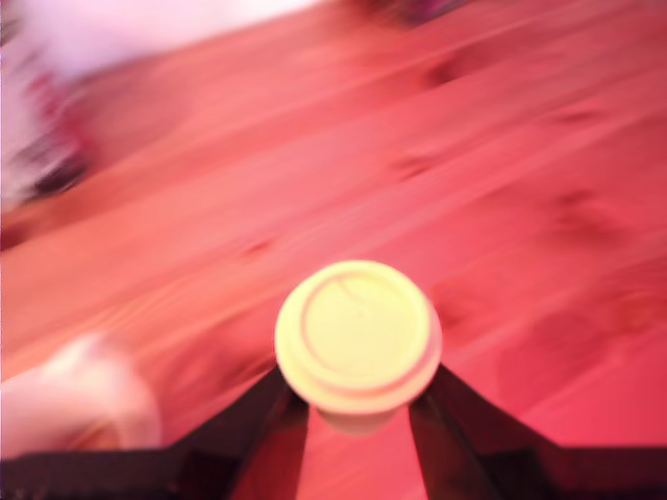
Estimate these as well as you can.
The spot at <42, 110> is 6.7 centimetres above the table.
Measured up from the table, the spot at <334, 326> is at 16.1 centimetres.
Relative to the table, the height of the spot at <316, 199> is 0.0 centimetres.
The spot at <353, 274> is 16.3 centimetres above the table.
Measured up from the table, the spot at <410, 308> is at 16.1 centimetres.
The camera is 24.8 centimetres above the table.
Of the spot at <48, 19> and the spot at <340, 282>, the spot at <340, 282> is higher.
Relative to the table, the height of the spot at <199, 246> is 0.0 centimetres.
